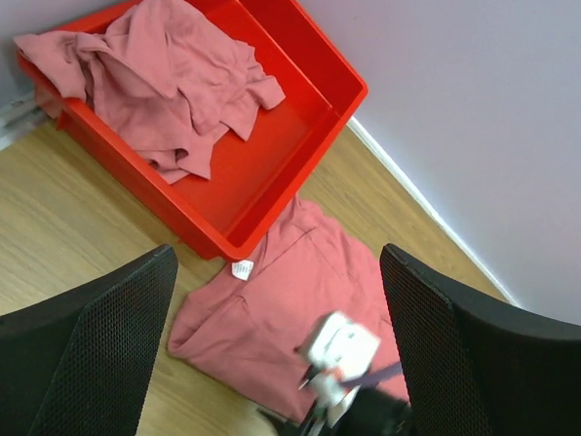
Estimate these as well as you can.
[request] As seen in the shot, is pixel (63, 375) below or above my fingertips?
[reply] In the shot, pixel (63, 375) is below the fingertips.
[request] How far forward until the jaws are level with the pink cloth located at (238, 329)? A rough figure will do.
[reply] That'd be 91 millimetres.
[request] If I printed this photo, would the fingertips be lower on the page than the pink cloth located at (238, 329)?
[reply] No.
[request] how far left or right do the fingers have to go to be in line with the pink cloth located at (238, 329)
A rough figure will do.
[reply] Something like 55 millimetres left.
